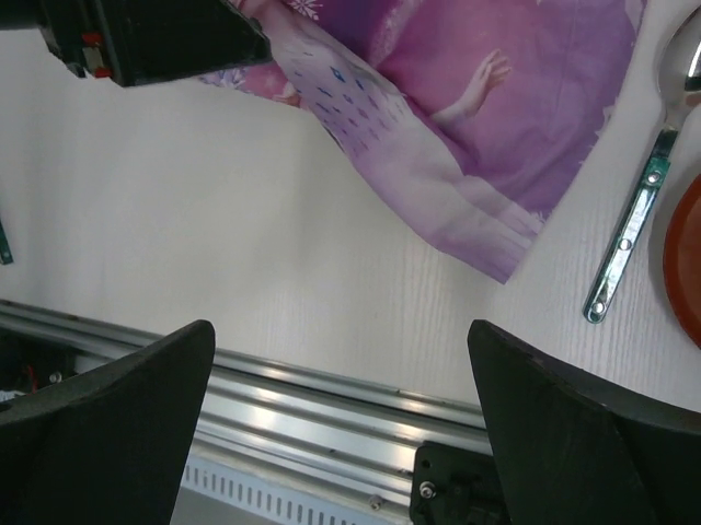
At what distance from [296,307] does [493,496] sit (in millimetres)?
220

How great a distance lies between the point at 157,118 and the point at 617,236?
0.416m

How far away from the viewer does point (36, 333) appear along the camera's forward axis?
51.2 centimetres

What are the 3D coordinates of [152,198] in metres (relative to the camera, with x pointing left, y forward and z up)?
(0.201, 0.434, 0.069)

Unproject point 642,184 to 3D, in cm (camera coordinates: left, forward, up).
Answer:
(-19.1, 27.8, 5.4)

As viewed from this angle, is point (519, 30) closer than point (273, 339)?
Yes

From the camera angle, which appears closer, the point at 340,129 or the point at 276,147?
the point at 340,129

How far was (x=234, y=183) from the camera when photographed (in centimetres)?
39.6

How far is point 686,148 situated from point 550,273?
114mm

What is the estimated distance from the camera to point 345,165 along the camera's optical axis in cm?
35.3

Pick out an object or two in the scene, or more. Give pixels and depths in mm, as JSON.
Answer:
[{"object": "green-handled spoon", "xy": [641, 219], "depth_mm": 280}, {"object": "orange plate", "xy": [689, 264], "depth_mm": 273}]

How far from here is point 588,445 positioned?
2.99 inches

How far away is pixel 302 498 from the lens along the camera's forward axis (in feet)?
1.296

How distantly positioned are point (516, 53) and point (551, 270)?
157 millimetres

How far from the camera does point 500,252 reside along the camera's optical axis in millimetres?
316

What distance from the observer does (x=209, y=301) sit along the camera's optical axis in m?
0.420

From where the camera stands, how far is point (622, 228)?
0.935 feet

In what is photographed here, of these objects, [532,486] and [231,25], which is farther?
[231,25]
